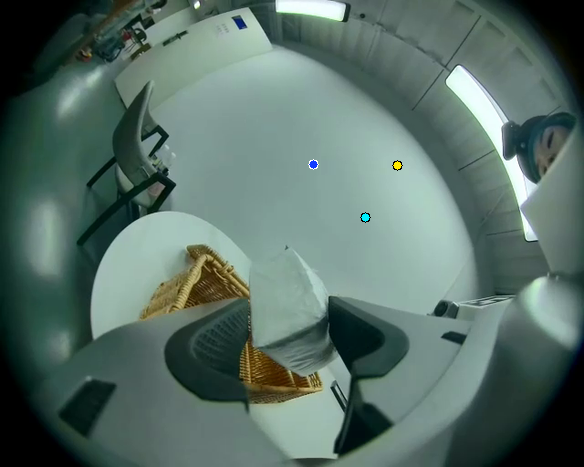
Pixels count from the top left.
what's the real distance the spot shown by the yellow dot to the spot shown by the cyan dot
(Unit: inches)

18.5 inches

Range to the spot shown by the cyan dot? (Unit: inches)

27.4 inches

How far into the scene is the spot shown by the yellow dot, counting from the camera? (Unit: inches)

28.6 inches

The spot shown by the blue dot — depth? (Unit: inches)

29.2 inches

